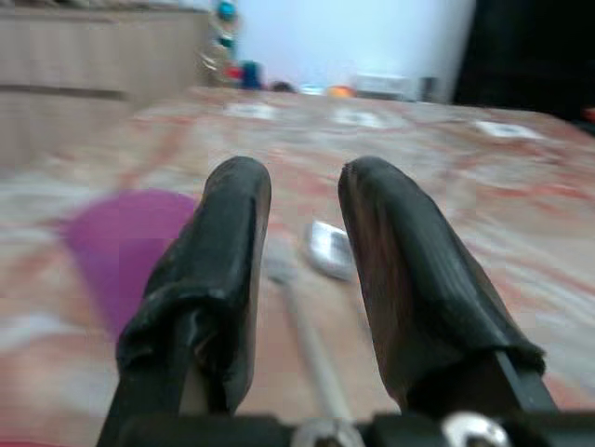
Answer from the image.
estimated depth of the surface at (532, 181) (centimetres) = 50
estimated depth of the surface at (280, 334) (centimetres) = 24
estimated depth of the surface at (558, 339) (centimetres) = 25
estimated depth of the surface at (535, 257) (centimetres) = 34
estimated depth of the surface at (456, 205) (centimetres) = 42
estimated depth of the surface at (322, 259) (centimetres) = 29
